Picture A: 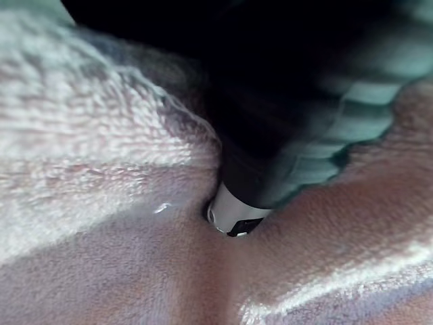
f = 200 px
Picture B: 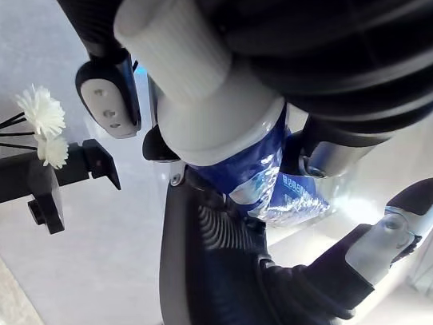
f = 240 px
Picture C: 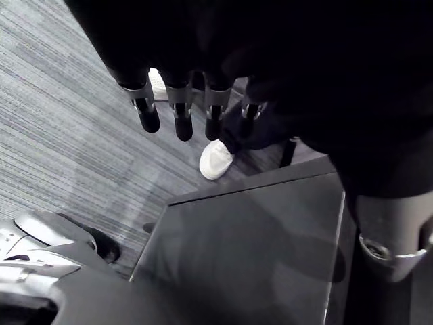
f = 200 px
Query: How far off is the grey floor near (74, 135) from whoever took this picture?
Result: The depth is 21 inches.
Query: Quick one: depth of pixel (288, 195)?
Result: Somewhere near 7 inches.
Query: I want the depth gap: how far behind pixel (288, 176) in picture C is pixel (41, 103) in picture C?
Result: Roughly 13 inches farther from the camera.
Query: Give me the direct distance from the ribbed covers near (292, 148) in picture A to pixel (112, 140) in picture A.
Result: Straight line: 3 inches.
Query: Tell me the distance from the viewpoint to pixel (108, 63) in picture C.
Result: Approximately 3 inches.
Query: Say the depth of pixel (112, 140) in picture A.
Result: Roughly 3 inches.
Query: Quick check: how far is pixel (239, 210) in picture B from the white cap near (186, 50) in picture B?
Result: My estimate is 3 inches.
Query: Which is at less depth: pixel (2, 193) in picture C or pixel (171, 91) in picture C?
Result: Pixel (171, 91) in picture C, I think.
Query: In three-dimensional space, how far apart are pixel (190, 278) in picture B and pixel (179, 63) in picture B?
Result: Estimated: 3 inches.
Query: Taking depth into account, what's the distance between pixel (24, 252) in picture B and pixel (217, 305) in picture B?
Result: Just about 14 inches.
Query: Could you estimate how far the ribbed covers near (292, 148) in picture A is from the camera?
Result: That's 3 inches.
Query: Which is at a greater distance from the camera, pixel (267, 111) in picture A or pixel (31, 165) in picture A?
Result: Pixel (31, 165) in picture A is the more distant one.
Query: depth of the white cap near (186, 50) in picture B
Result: It's 2 inches away.
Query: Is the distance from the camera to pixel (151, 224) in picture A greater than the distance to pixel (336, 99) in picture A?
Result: Yes.
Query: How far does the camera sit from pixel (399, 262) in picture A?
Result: Somewhere near 4 inches.
